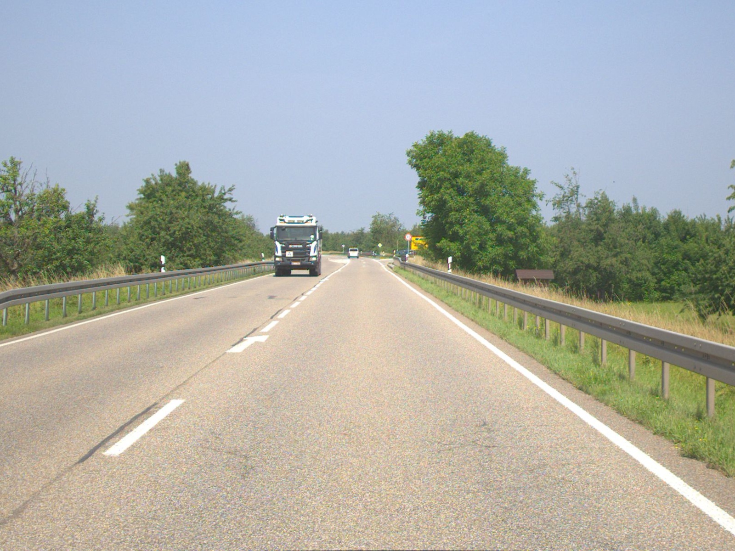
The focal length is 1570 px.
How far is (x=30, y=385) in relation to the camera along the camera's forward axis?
56.4 feet

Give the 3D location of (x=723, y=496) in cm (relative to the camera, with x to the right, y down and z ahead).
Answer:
(222, 137, 978)

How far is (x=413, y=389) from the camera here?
1701cm

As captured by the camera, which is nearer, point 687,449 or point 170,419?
point 687,449

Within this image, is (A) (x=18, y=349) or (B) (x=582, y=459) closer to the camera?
(B) (x=582, y=459)

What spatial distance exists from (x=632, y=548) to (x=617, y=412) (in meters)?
6.77

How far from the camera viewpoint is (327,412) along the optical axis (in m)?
14.6

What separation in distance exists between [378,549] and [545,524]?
4.06ft

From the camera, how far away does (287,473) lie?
10510mm

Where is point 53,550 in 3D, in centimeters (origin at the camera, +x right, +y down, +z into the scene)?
(-157, 137, 789)

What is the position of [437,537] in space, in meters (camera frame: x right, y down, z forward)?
(0.37, 1.37, 8.28)

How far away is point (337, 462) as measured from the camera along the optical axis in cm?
1120

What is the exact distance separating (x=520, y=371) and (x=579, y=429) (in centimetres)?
623

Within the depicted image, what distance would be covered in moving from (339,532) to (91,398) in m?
7.80

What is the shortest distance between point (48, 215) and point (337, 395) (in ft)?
129

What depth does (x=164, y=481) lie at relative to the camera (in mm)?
10234

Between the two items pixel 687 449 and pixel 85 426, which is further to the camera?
pixel 85 426

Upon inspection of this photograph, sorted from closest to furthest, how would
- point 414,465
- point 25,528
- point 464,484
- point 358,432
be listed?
1. point 25,528
2. point 464,484
3. point 414,465
4. point 358,432

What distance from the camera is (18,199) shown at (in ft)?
173

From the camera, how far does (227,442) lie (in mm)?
12178

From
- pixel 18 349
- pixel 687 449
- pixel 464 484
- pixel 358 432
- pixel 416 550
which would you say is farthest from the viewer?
pixel 18 349

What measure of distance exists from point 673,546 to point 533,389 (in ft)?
29.4

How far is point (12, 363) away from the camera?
2074 cm
